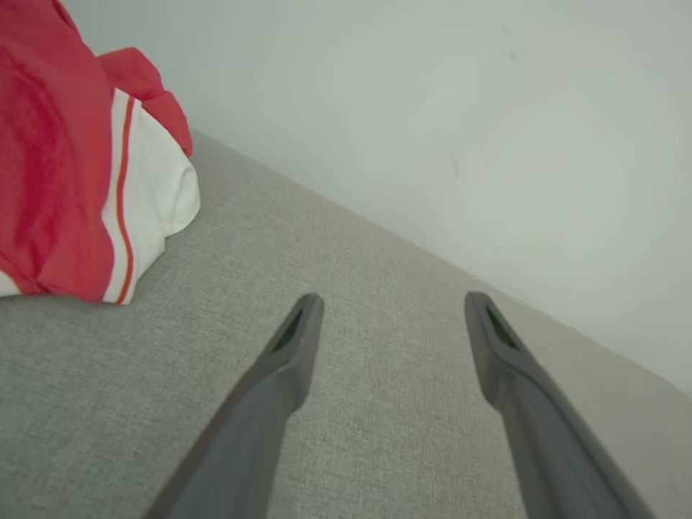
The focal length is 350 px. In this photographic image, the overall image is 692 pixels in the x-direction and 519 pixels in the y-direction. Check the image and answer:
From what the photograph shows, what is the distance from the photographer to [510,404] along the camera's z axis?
70 mm

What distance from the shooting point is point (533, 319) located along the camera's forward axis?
1.333 feet

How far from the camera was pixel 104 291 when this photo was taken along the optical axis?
0.179 metres

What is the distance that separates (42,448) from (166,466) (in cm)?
4.4

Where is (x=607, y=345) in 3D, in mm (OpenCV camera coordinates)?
(577, 193, 725)

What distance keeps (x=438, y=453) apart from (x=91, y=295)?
20.0 cm

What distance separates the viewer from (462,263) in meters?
0.636

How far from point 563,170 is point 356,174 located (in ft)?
1.068

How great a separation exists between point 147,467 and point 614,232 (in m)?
0.702

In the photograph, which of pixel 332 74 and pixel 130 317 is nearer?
pixel 130 317

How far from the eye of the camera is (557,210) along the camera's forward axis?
557 mm

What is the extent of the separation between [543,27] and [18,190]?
538 mm

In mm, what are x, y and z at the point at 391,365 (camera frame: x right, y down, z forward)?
(31, 71, 239)

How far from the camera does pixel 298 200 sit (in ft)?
1.160

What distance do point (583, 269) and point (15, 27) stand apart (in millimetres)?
771

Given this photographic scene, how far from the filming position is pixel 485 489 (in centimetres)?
20.0

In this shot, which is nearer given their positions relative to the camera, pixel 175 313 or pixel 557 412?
pixel 557 412

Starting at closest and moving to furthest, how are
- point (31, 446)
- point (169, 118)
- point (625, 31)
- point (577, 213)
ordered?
1. point (31, 446)
2. point (169, 118)
3. point (625, 31)
4. point (577, 213)

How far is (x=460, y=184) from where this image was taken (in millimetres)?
548

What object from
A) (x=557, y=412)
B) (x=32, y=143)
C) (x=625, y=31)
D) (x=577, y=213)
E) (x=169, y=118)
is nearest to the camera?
(x=557, y=412)

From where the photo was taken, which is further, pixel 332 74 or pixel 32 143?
pixel 332 74

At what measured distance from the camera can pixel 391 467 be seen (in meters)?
0.189

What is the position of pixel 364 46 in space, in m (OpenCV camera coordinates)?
(0.023, -0.280, 0.453)
